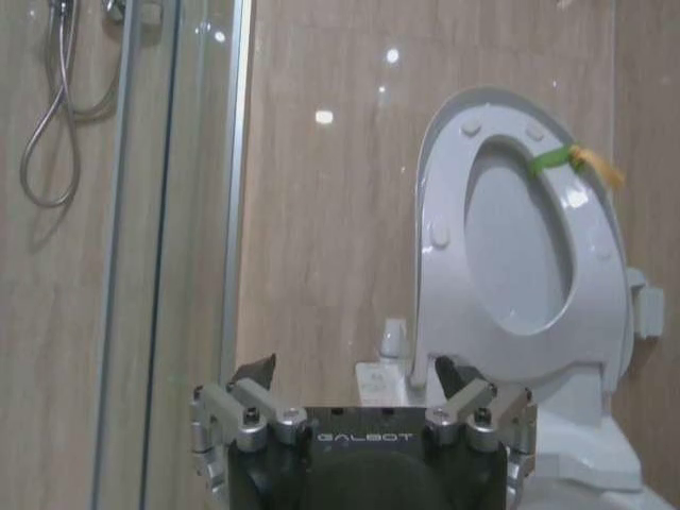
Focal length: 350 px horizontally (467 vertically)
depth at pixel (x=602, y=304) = 60 centimeters.
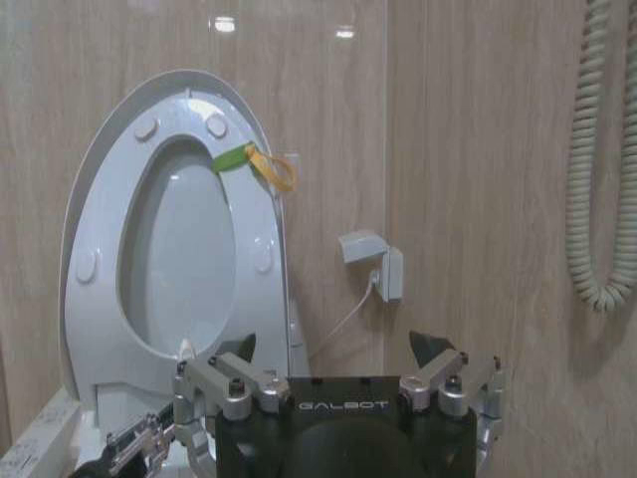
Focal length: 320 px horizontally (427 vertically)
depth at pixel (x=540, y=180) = 37 centimeters.
